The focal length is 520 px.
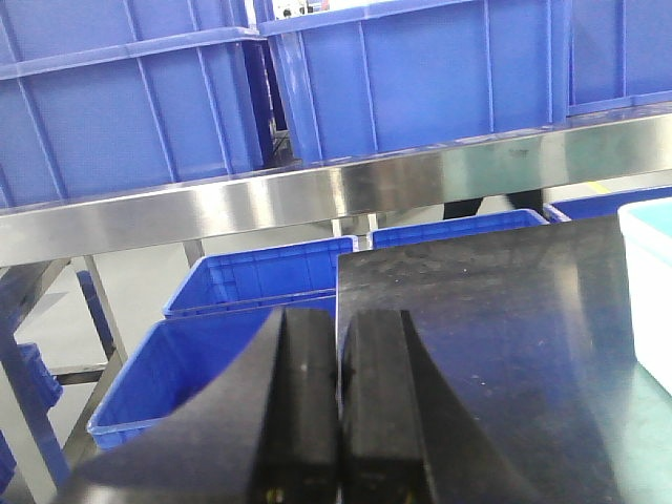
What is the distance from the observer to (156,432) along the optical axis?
2.73 inches

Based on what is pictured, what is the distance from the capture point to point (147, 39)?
1.884ft

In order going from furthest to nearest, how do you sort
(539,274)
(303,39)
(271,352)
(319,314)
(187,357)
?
1. (187,357)
2. (303,39)
3. (539,274)
4. (319,314)
5. (271,352)

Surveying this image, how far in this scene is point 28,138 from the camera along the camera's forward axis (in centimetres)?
60.1

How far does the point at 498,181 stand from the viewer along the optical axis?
0.56 metres

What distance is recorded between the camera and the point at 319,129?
1.981 feet

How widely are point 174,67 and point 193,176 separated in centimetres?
12.3

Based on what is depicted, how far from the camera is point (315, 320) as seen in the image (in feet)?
0.37

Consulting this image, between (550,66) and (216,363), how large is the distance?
843 millimetres

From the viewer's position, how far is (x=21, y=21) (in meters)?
0.57

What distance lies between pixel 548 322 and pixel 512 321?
2.6cm

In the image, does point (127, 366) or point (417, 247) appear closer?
point (417, 247)

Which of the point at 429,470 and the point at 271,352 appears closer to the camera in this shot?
the point at 429,470

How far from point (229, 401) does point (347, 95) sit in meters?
0.54

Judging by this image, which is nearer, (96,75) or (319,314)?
(319,314)

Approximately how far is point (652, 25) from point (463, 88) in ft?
0.97

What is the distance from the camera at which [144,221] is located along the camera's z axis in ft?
1.93

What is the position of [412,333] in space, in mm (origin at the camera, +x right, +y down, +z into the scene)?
(18, 21, 106)

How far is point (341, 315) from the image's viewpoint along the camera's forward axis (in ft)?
1.52

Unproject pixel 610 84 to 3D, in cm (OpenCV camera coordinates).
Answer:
(37.5, -18.9, 69.0)

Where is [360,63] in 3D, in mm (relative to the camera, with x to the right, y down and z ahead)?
(39, -183, 581)

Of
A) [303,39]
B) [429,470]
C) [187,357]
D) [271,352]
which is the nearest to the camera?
[429,470]

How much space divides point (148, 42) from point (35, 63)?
126 millimetres
